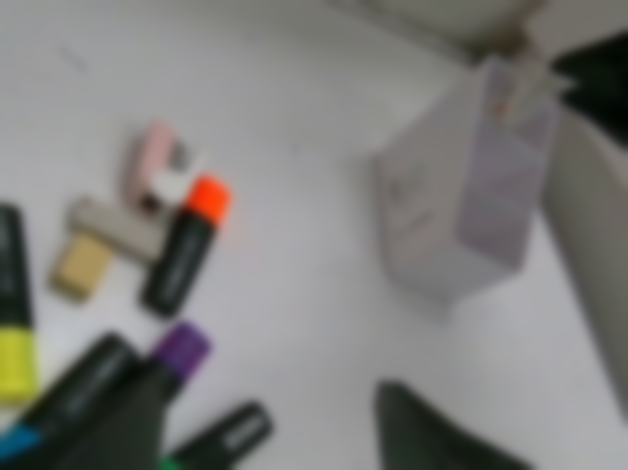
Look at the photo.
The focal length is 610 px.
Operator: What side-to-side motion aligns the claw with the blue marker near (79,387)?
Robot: The lateral offset of the blue marker near (79,387) from the gripper fingertips is 10.0 cm to the left.
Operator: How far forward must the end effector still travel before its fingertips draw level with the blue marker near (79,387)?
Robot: Along the tool axis, the blue marker near (79,387) sits beyond the tool tip by 8.5 cm.
